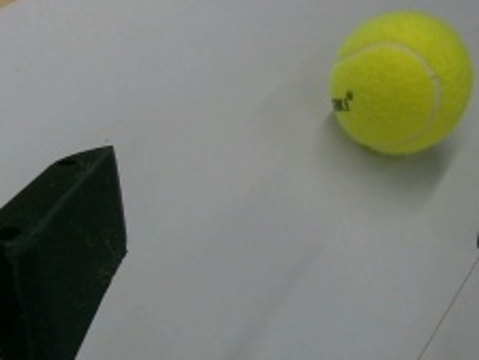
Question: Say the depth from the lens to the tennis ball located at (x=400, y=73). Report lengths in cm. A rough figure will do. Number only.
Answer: 20

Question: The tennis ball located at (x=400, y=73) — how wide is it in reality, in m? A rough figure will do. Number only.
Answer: 0.06

